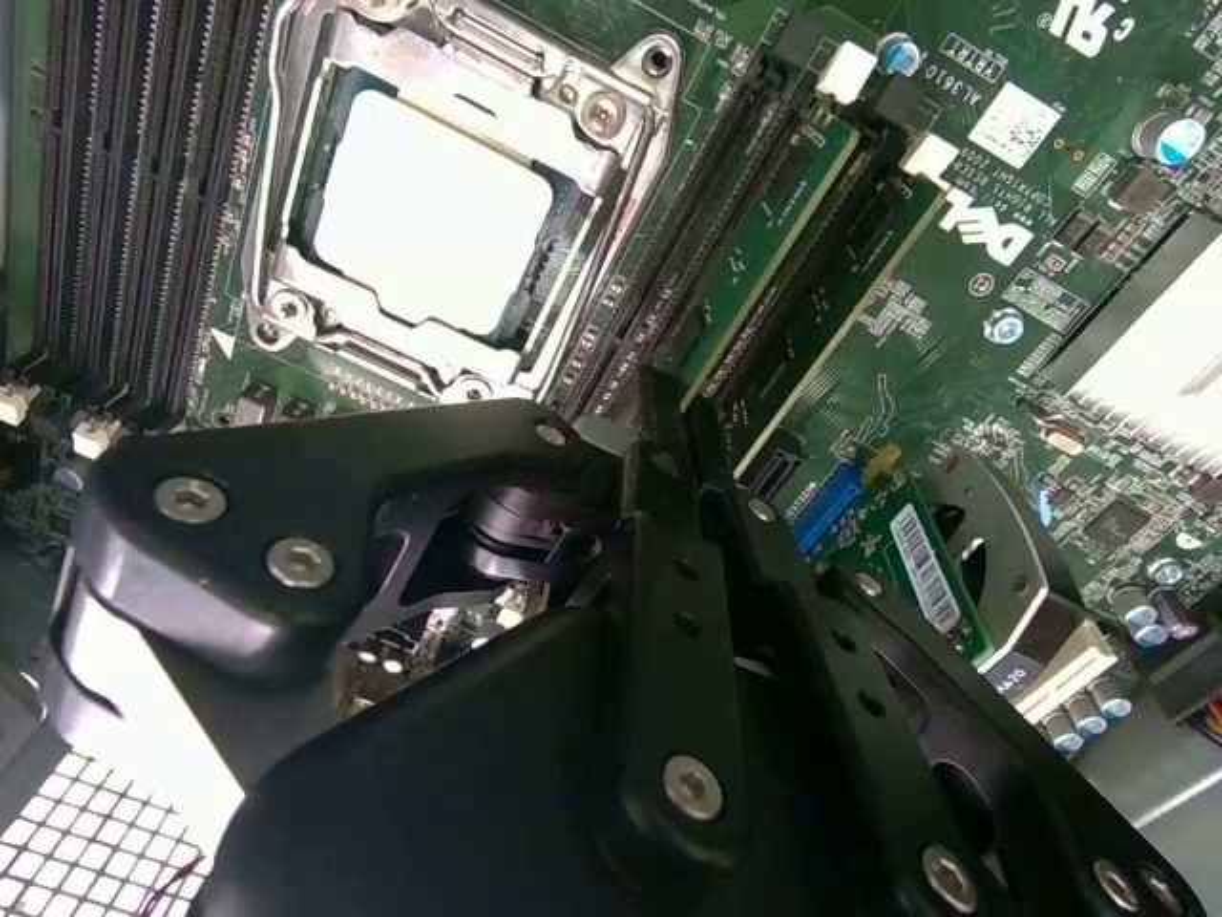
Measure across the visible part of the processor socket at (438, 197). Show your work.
Actual size ≈ 7.8 cm
Opposite edges: (264, 169), (631, 230)
Apparent size = √((631 - 264)² + (230 - 169)²) = 372 px
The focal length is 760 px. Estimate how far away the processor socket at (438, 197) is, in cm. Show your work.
Distance from the camera = focal length · actual size / apparent size = 760 · 7.8 / 372 = 15.9 cm
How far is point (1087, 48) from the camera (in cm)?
13.7
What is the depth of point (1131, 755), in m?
0.22
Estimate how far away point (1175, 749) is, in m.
0.21
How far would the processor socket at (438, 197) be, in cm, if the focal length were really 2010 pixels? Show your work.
Distance from the camera = focal length · actual size / apparent size = 2010 · 7.8 / 372 = 42.1 cm
